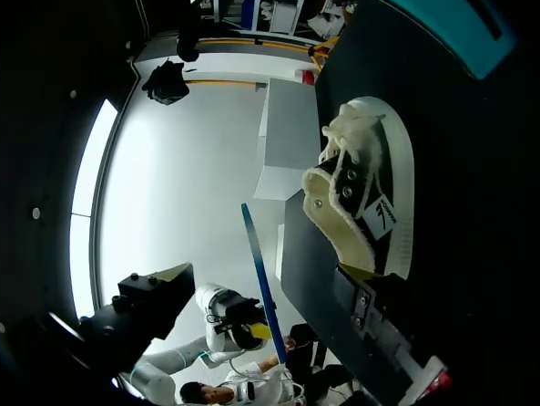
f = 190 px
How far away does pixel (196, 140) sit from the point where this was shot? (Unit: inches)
66.5 inches
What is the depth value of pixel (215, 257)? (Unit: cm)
156.7 centimeters
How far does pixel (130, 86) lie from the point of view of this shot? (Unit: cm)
162.5 centimeters
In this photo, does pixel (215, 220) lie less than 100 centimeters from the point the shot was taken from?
No
